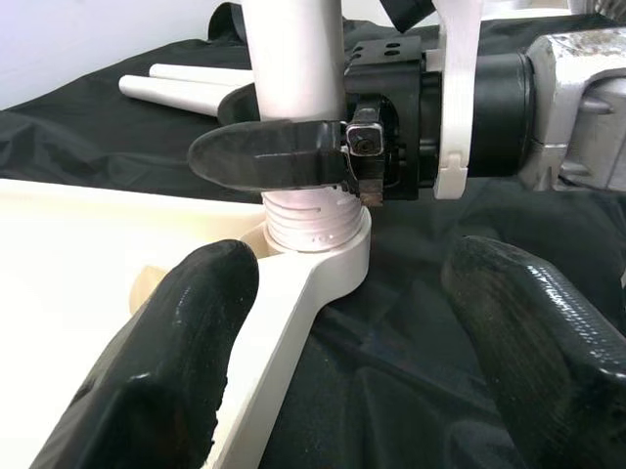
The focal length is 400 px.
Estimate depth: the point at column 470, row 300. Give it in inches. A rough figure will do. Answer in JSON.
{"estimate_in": 3}
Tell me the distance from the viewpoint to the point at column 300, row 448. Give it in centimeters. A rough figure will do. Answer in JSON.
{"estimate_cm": 16}
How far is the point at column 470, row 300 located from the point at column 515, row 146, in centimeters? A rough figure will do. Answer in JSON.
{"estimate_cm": 9}
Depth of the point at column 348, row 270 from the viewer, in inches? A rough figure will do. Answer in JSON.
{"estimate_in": 8}
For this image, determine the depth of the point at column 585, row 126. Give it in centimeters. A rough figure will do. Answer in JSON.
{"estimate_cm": 14}
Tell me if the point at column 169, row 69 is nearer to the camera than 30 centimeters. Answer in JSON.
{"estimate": false}
